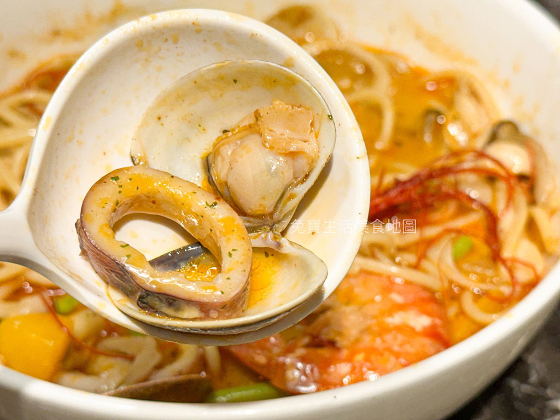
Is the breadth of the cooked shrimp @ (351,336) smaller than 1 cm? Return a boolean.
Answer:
false
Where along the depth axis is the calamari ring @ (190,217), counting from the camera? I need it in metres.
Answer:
0.149 m
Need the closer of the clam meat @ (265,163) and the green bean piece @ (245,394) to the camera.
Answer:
the clam meat
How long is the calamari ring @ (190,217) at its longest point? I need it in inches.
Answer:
1.5 in
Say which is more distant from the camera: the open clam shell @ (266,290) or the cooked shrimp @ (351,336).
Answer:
the cooked shrimp
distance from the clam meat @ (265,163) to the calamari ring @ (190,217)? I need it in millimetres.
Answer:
20 mm
